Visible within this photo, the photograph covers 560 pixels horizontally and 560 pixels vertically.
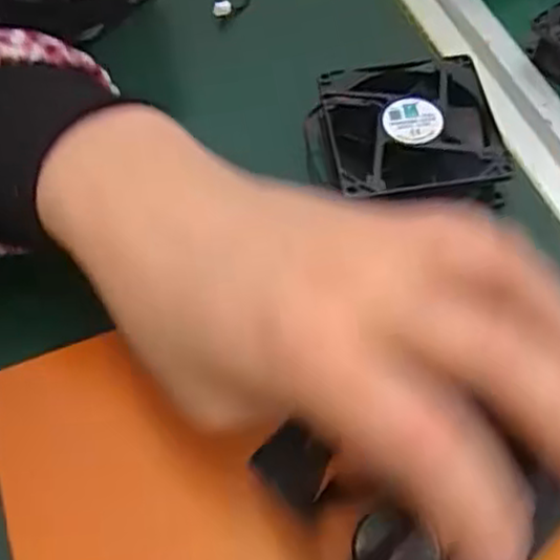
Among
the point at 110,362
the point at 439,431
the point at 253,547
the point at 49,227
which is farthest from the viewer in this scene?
the point at 110,362

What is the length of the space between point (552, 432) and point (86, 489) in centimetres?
18.4

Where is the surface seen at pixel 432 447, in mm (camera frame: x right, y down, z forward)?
(34, 37, 170)

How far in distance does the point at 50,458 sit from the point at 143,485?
0.04 metres

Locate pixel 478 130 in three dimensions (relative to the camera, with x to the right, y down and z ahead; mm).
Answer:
(94, -71, 352)

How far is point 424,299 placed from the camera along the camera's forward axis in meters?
0.19

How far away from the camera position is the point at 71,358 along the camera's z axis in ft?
1.01

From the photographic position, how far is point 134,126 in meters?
0.24

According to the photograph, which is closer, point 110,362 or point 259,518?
point 259,518

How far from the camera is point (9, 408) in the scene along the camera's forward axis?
0.30 meters

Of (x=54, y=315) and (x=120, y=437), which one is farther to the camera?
(x=54, y=315)

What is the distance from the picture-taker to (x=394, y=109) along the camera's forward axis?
0.36m

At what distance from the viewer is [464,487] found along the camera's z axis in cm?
16.9

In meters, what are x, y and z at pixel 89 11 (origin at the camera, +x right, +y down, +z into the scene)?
(-0.104, -0.147, 0.419)

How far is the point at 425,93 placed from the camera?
364 mm

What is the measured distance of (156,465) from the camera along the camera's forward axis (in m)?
0.29

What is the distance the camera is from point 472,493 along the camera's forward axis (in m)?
0.17

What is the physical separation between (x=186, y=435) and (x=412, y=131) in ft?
0.57

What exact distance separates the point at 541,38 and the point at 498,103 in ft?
0.16

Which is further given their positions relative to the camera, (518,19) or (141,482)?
(518,19)

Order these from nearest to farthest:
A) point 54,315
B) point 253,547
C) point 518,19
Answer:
point 253,547, point 54,315, point 518,19

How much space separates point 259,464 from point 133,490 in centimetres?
6.9
